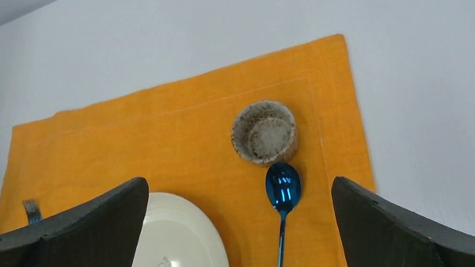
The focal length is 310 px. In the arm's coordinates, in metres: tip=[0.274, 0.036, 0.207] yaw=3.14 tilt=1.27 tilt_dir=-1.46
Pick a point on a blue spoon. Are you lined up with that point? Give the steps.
Blue spoon: at (283, 178)
Spot straight below the gripper: (308, 227)
Error right in the image ≈ -0.018 m
Error up in the image ≈ 0.047 m
Image right, in the arm's axes = (cos(yaw), sin(yaw)) = (cos(3.14), sin(3.14)) = (-1.000, 0.002)
Image up, in the arm's axes = (-sin(yaw), cos(yaw)) = (-0.002, -1.000)
Move = error right · image right + error up · image up = -0.018 · (-1.000, 0.002) + 0.047 · (-0.002, -1.000) = (0.018, -0.047) m
Goal = tip + move = (0.274, 0.036) + (0.018, -0.047) = (0.292, -0.011) m
Distance to move = √(0.018² + (-0.047)²) = 0.050 m
Lined up (within 0.02 m)? 0.050 ≥ 0.02, so no
